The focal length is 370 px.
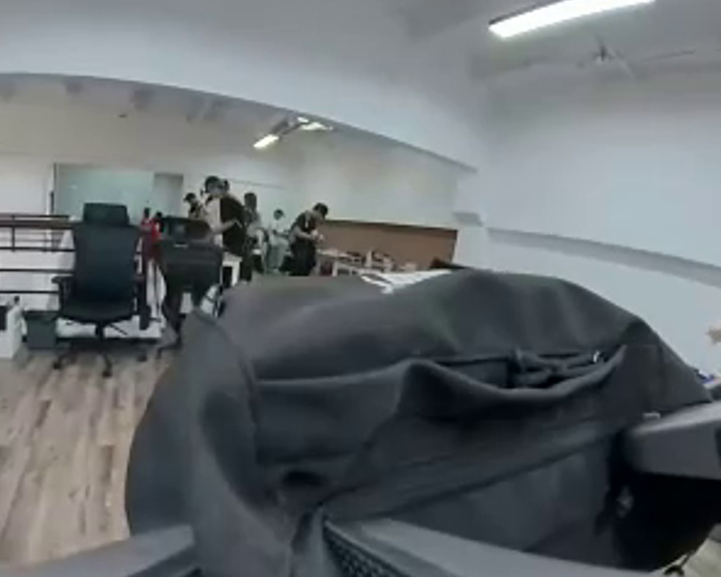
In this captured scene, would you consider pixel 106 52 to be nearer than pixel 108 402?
No

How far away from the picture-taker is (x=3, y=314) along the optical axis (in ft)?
6.152

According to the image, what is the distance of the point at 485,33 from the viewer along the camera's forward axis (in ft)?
11.303

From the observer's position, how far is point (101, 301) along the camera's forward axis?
226.7cm

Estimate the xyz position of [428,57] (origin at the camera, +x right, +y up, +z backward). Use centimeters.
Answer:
(80.3, 252.5, -381.9)

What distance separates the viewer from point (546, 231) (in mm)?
3930

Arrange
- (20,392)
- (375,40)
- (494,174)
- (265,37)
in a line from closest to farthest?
(20,392) → (265,37) → (375,40) → (494,174)

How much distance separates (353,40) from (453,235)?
2.721 meters

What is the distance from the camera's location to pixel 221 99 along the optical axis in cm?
286.8

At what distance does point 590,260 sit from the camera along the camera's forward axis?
3589mm

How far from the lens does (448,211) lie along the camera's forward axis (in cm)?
510.2

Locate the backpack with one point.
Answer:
(355, 429)

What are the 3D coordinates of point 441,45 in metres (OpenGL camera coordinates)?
(0.952, 2.686, -3.816)

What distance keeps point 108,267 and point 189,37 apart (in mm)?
1992

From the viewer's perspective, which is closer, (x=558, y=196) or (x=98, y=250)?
(x=98, y=250)

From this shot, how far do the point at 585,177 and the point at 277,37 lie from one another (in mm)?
3191

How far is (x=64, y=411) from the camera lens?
1.544 metres

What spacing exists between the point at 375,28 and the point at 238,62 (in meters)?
1.489
